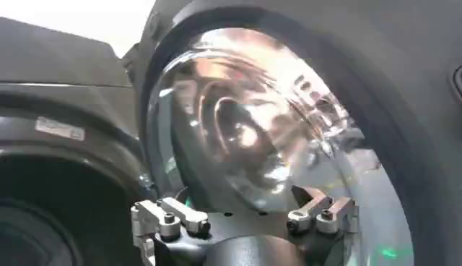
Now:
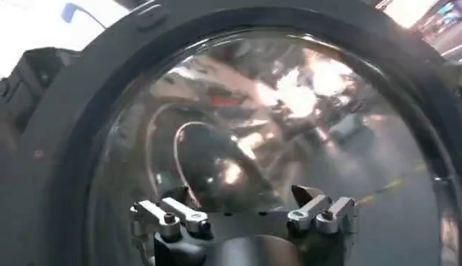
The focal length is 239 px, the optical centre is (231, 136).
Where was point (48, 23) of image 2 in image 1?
out of view
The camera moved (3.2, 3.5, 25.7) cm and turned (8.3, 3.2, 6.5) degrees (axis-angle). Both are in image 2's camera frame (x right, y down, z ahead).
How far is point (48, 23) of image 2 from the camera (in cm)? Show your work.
In image 1: out of view, so can't triangulate
Depth by eye ≈ 189.1 cm
